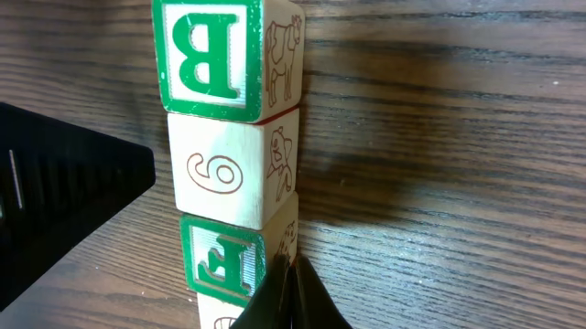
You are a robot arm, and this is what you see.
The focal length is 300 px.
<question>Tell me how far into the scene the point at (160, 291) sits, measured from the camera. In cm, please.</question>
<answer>15.8 centimetres.</answer>
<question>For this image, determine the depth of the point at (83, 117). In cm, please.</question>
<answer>13.4 centimetres.</answer>
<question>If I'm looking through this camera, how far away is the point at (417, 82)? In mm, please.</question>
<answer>85 millimetres.</answer>
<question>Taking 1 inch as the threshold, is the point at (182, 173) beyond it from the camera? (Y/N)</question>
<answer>Y.</answer>
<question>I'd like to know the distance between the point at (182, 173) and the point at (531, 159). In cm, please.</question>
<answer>9.8 centimetres.</answer>
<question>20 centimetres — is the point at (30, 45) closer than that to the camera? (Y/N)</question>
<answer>Y.</answer>
